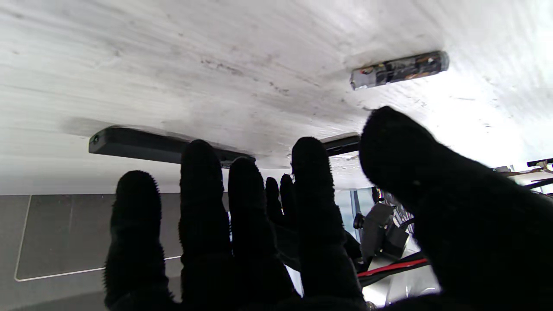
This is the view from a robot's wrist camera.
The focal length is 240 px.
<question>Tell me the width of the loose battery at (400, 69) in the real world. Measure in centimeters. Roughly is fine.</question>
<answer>Roughly 1 cm</answer>
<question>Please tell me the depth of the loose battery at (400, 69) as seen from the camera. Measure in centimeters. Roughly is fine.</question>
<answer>Roughly 11 cm</answer>
